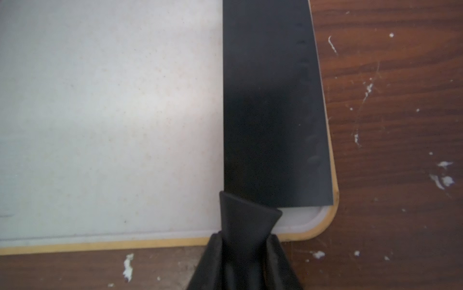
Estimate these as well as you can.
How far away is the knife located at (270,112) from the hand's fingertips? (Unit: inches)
About 2.9 in
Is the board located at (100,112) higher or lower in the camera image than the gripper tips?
Higher
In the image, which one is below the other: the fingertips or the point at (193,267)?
The point at (193,267)
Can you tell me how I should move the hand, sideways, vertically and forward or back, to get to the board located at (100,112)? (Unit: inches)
4.0 in left, 2.1 in up, 2.1 in forward
